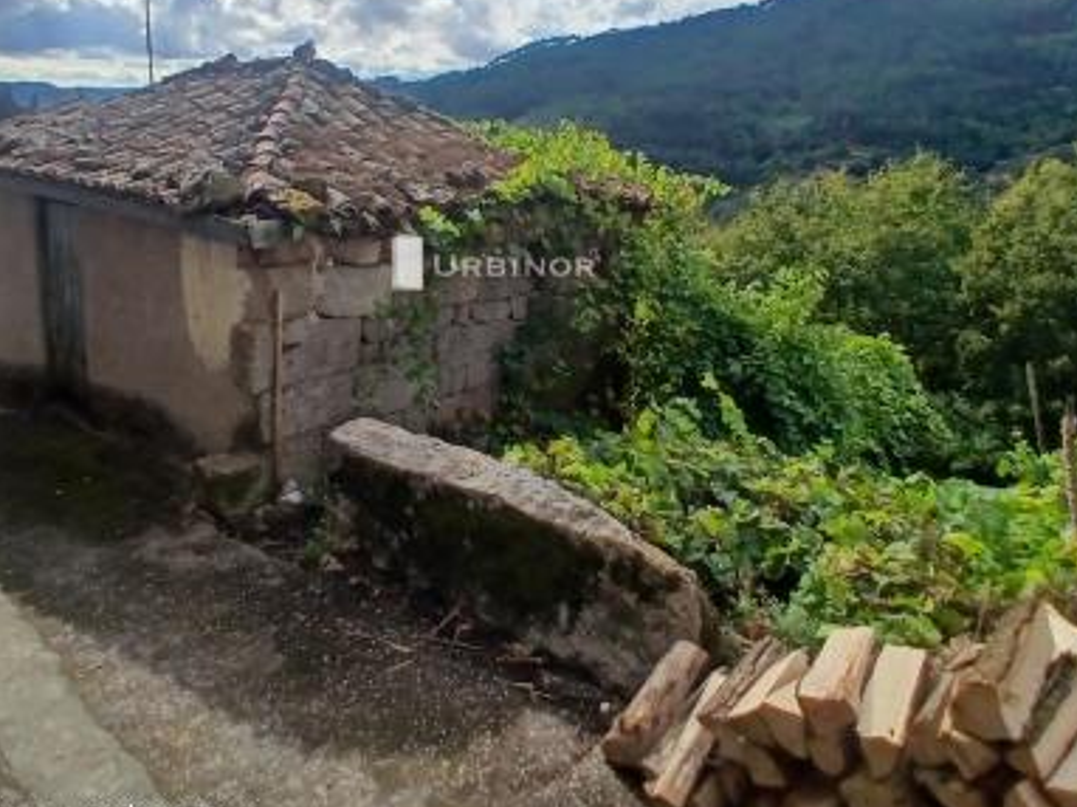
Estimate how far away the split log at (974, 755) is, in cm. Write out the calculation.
Opposite edges: (940, 732), (999, 763)
Real span: about 16.6 cm
Apparent span = sqrt((999 - 940)^2 + (763 - 732)^2) = 67 px
Focal length: about 940 px
Depth = focal length * real span / apparent span = 940 * 16.6 / 67 = 232.9 cm
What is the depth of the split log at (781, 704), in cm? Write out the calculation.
Opposite edges: (798, 649), (797, 759)
Real span: about 29.9 cm
Apparent span = sqrt((798 - 797)^2 + (759 - 649)^2) = 110 px
Depth = focal length * real span / apparent span = 940 * 29.9 / 110 = 255.5 cm
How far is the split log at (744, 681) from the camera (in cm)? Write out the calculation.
Opposite edges: (776, 638), (705, 723)
Real span: about 34.0 cm
Apparent span = sqrt((776 - 705)^2 + (723 - 638)^2) = 111 px
Depth = focal length * real span / apparent span = 940 * 34.0 / 111 = 287.9 cm
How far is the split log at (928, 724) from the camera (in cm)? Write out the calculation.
Opposite edges: (939, 671), (929, 766)
Real span: about 24.3 cm
Apparent span = sqrt((939 - 929)^2 + (766 - 671)^2) = 96 px
Depth = focal length * real span / apparent span = 940 * 24.3 / 96 = 237.9 cm
